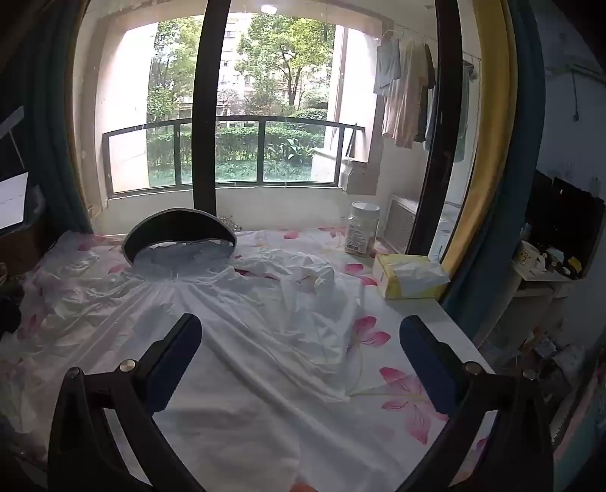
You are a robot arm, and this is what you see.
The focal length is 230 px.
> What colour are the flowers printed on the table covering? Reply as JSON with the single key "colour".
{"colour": "pink"}
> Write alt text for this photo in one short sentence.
A white garment is spread out between two dark gripper fingers, with a balcony and trees outside the window behind it.
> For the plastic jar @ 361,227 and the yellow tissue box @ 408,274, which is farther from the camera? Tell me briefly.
I'd go with the plastic jar.
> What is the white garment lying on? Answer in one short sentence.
It is lying on a white surface patterned with pink flowers, in front of a large window.
